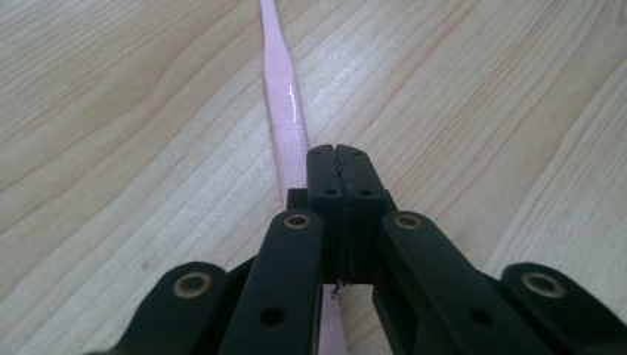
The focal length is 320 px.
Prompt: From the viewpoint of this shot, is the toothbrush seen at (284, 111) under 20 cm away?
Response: Yes.

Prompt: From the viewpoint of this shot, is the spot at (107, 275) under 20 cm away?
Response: Yes.

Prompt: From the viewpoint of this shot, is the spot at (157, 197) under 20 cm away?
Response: Yes.

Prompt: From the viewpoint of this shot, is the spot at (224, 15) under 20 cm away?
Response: Yes.

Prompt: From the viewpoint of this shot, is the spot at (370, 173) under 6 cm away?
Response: No.

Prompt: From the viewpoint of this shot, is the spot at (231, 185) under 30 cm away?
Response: Yes.

